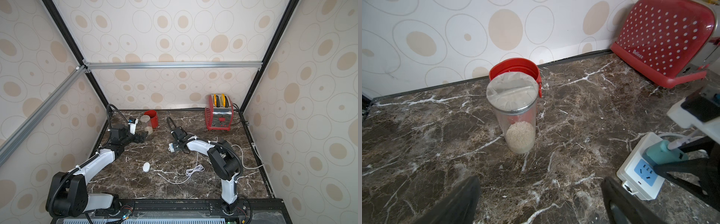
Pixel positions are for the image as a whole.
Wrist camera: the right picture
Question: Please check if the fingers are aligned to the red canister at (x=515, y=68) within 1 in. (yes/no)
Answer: no

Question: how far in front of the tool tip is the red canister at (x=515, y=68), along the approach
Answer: approximately 23.3 cm

